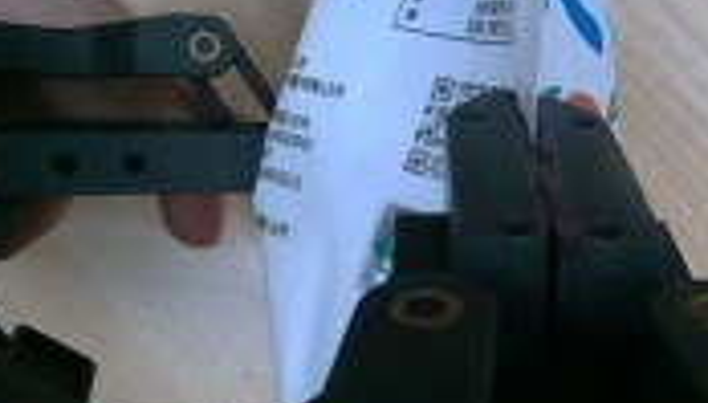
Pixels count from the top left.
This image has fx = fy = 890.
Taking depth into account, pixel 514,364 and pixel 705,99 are 20.0cm apart.
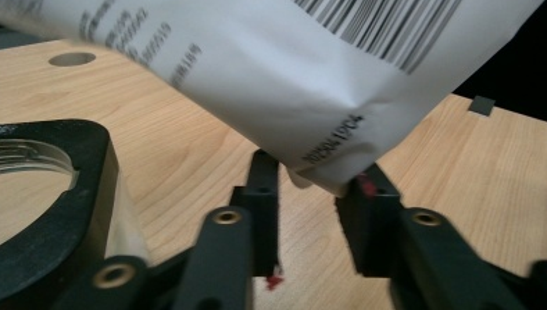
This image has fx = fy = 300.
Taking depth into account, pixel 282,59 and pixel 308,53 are 0.6cm apart.
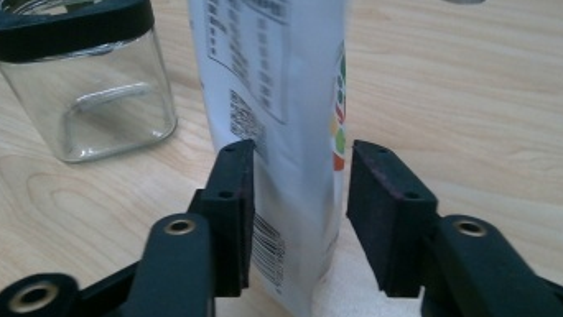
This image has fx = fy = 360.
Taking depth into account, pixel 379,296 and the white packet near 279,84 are 10.3cm apart.
